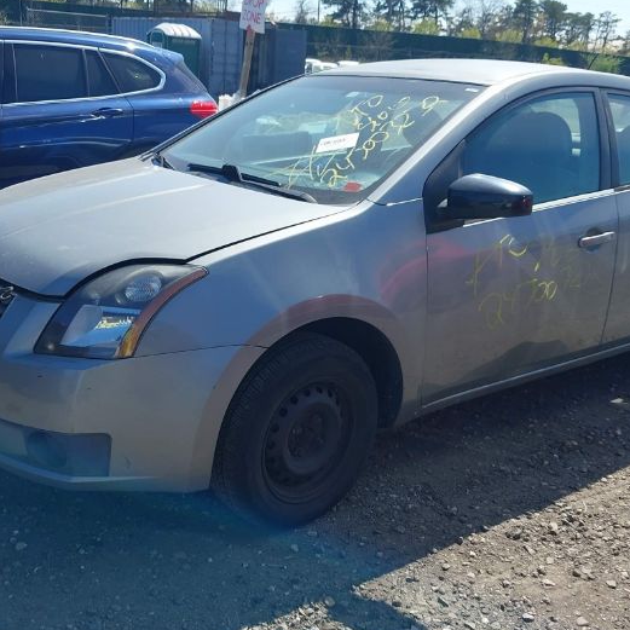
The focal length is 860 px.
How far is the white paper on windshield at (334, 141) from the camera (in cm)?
373.6
